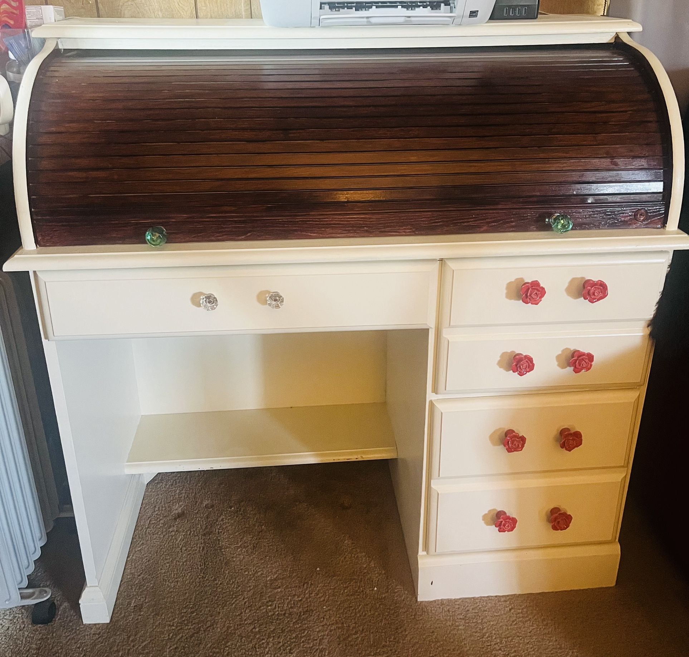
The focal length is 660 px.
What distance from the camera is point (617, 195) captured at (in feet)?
3.80

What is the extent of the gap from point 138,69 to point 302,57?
1.01 ft

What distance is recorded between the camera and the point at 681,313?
1.38 meters

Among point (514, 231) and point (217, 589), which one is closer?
point (514, 231)

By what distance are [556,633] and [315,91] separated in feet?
3.94

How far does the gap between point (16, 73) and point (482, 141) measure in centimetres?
95

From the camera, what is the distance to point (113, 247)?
1.11 m

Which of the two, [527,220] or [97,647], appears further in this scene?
[97,647]

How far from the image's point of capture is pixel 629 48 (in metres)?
1.28

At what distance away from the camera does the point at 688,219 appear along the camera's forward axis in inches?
55.0

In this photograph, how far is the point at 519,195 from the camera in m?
1.14

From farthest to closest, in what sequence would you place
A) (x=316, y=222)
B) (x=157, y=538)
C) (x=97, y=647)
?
1. (x=157, y=538)
2. (x=97, y=647)
3. (x=316, y=222)

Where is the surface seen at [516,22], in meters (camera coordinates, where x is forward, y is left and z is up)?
(1.31, -0.34, 0.61)

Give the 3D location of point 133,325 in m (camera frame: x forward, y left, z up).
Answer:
(1.15, 0.37, 0.00)

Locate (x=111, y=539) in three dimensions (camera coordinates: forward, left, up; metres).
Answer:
(1.49, 0.53, -0.48)

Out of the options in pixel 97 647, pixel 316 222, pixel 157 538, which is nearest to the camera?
pixel 316 222

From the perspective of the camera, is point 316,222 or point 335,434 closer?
point 316,222

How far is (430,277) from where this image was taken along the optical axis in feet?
3.82

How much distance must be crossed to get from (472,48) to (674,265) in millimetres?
626

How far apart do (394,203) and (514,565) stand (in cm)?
85

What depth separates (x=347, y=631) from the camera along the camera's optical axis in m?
1.39

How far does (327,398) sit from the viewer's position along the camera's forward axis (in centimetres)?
186

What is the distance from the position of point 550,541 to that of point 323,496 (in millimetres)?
612
